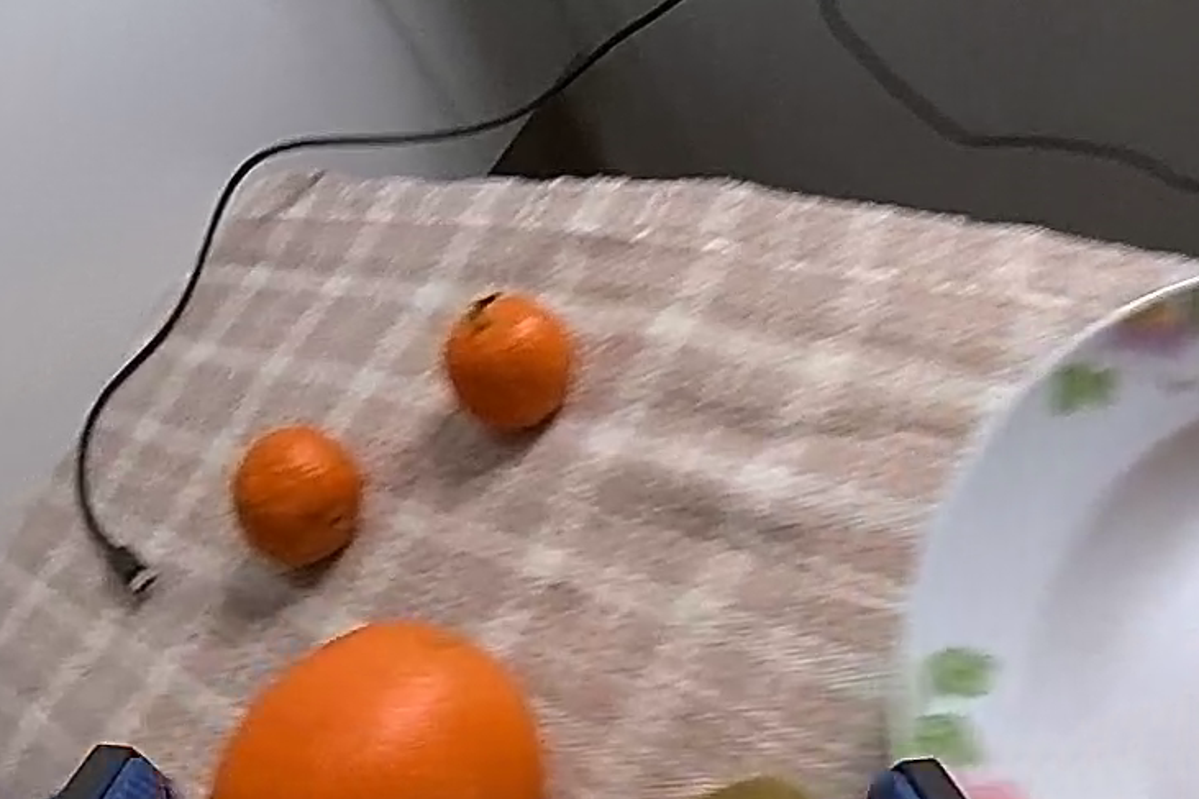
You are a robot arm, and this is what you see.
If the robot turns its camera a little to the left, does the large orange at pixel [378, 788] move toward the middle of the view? yes
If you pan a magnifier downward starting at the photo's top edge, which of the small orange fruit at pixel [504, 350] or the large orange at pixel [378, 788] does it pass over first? the small orange fruit
